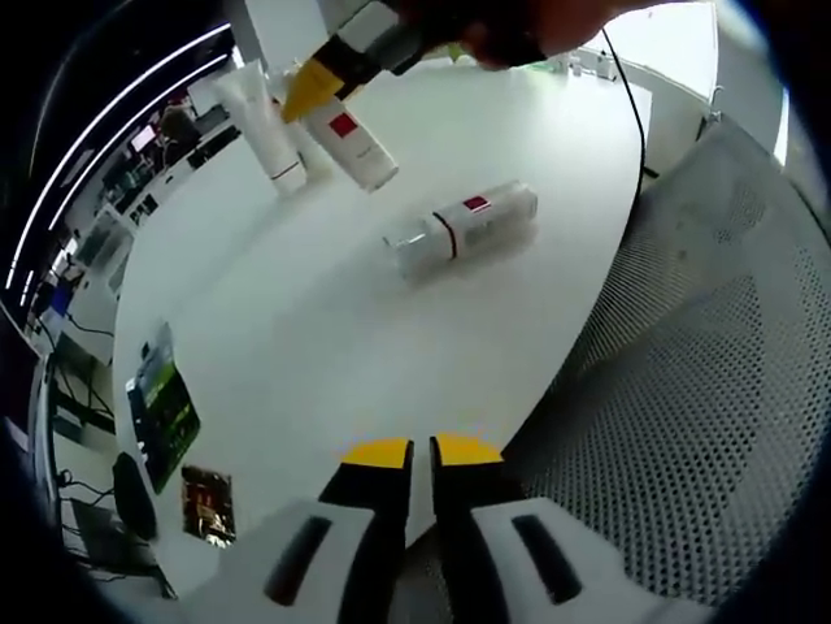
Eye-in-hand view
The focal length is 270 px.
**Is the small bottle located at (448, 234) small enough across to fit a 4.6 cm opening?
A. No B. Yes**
B.

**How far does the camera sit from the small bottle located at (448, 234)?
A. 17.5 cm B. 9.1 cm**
A.

